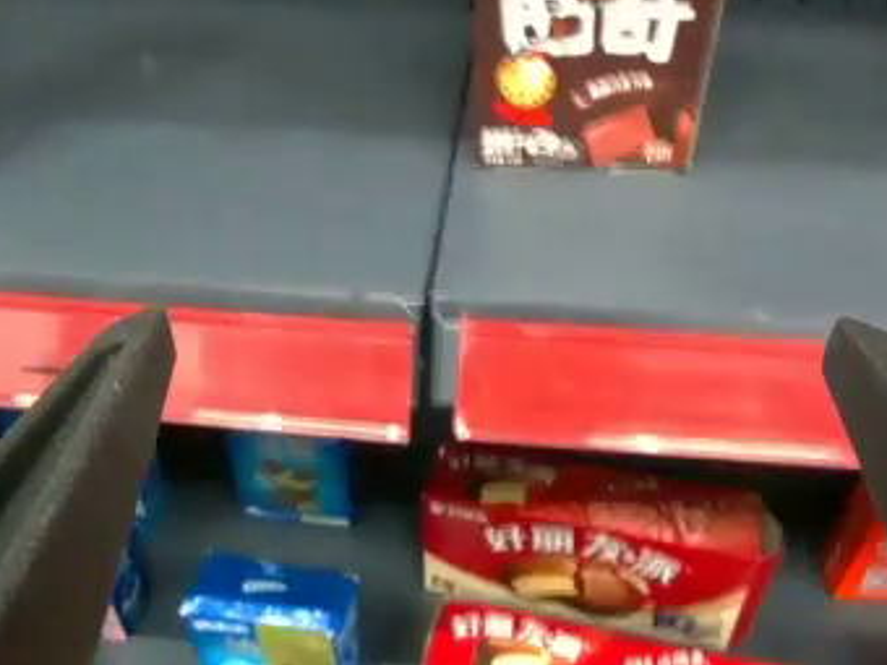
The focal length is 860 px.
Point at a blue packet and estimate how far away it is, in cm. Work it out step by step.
Position in the image: (275, 640)
Edges: (188, 629), (358, 657)
Apparent size = sqrt((358 - 188)**2 + (657 - 629)**2) = 172 px
Real size ~ 10.4 cm
Depth = focal length * real size / apparent size = 860 * 10.4 / 172 = 52.0 cm
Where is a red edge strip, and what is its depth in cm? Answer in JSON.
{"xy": [267, 353], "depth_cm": 29.0}
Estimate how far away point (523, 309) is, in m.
0.291
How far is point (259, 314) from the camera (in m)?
0.290
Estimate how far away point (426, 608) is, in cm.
61.8
